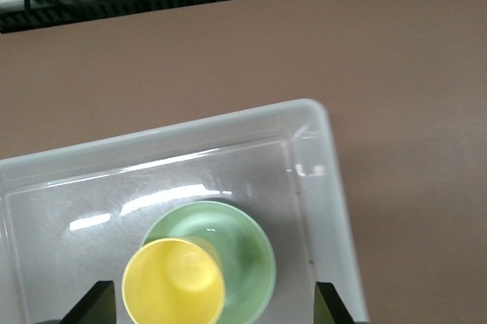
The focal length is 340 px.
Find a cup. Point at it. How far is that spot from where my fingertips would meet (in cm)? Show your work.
Where the fingertips would meet: pixel (215, 302), depth ≈ 16.4 cm
Cup: pixel (171, 289), depth ≈ 31.6 cm
Ahead = object depth - fingertip depth = 31.6 - 16.4 = 15.2 cm
Right of the fingertips ≈ -5.0 cm
Down from the fingertips ≈ 4.5 cm
Straight-line distance = √(ahead² + right² + down²) = √(15.2² + (-5.0)² + 4.5²) = 16.6 cm
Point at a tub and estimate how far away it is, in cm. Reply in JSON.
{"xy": [322, 137], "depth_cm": 24.5}
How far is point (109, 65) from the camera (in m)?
0.35
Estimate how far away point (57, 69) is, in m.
0.35
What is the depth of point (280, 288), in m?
0.34
